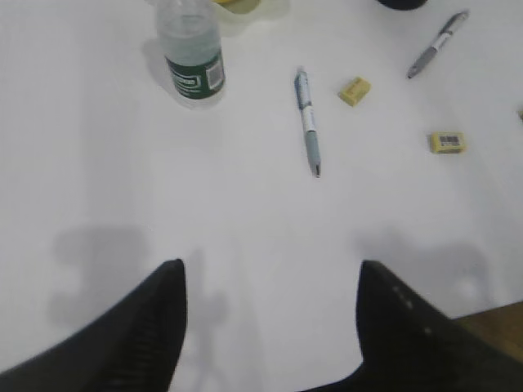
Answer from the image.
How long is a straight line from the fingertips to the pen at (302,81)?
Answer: approximately 14.9 inches
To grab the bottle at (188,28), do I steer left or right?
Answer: left
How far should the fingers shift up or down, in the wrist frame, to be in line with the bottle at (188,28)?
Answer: up 2.8 inches
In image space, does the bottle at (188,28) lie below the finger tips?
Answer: no
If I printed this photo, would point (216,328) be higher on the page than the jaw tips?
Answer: no
